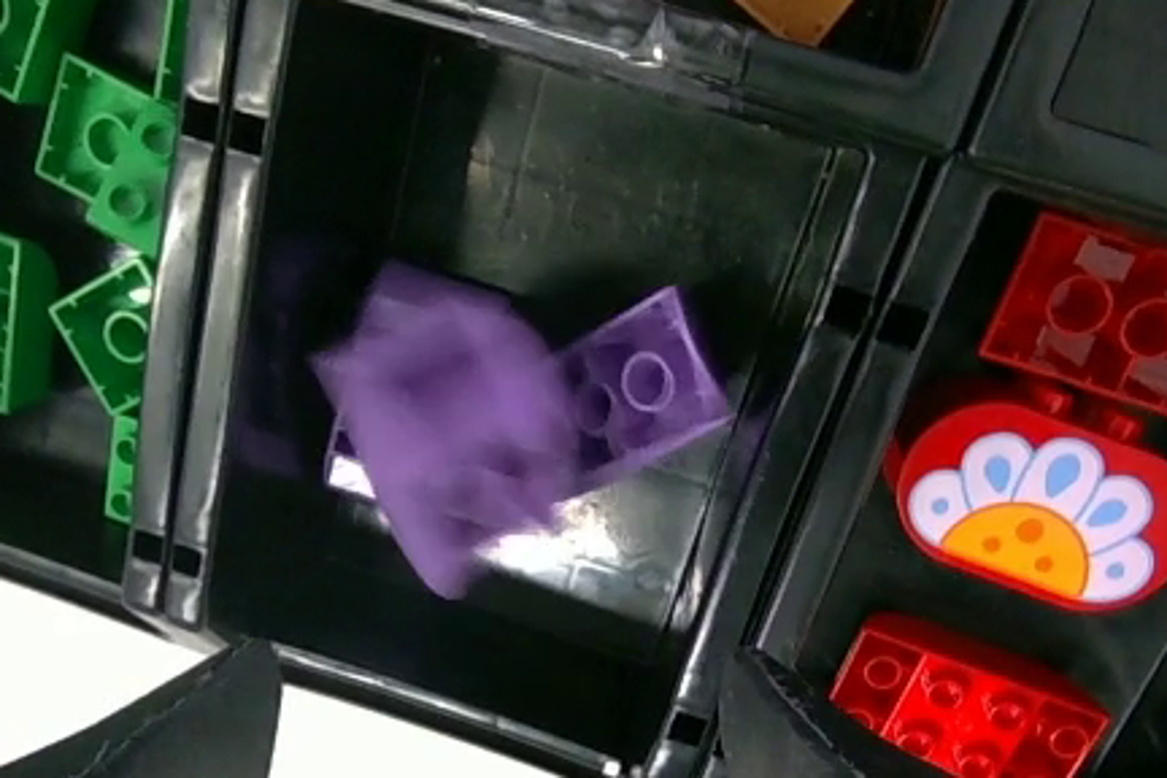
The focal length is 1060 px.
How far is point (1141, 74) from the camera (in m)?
0.218
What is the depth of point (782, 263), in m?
0.250
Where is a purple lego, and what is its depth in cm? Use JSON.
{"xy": [447, 395], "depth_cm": 25.6}
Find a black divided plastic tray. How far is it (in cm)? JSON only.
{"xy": [441, 141], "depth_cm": 25.6}
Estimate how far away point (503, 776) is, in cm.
32.0
